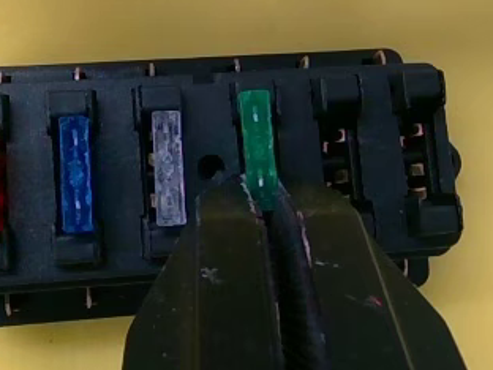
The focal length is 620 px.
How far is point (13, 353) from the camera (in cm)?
12.2
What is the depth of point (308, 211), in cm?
8.6
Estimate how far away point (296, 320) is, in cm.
7.0
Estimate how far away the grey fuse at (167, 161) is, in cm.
10.4
